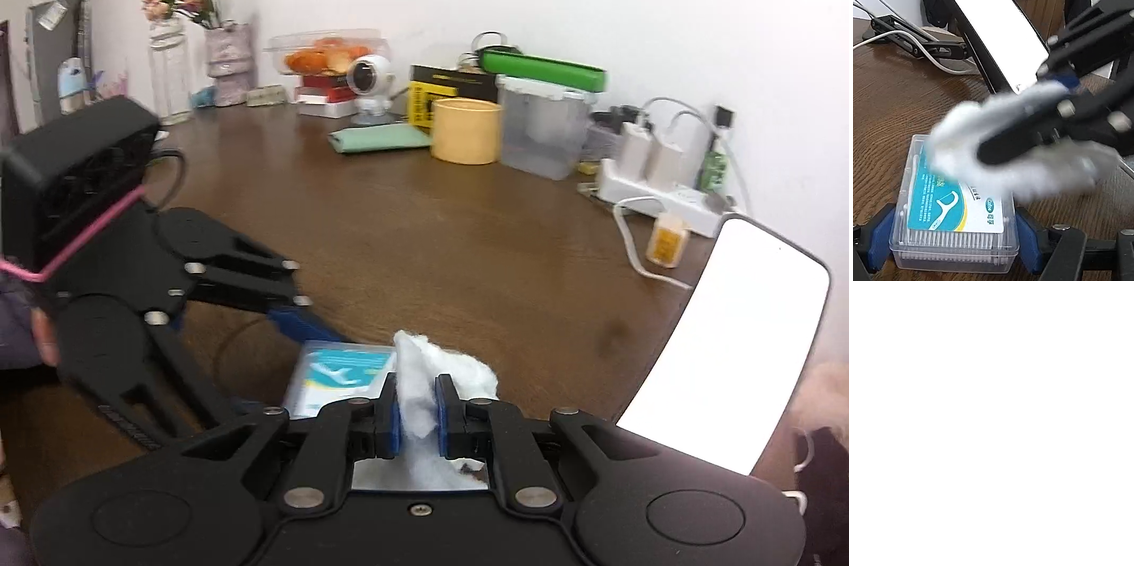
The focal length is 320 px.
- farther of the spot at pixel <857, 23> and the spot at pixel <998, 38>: the spot at pixel <857, 23>
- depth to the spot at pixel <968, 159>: 165 mm
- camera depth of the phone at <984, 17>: 272 mm
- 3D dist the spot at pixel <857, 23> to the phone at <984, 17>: 315 mm
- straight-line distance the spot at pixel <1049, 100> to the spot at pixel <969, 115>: 41 mm
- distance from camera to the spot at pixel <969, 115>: 162 mm
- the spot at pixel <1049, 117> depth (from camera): 153 mm
